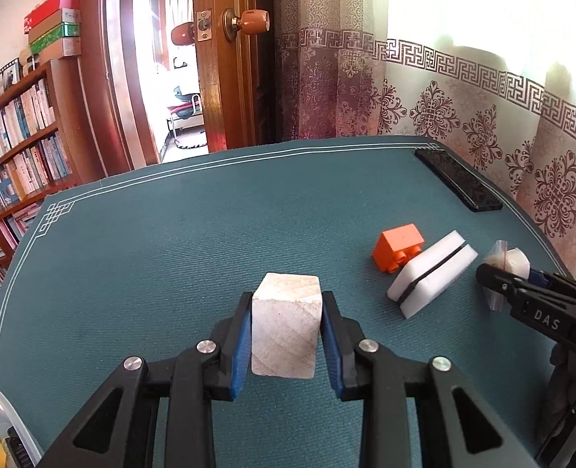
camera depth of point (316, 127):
22.2 inches
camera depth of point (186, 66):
126.8 inches
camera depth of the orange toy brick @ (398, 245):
6.7 inches
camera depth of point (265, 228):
9.4 inches
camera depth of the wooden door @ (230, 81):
15.7 inches
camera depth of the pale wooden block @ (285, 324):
3.9 inches
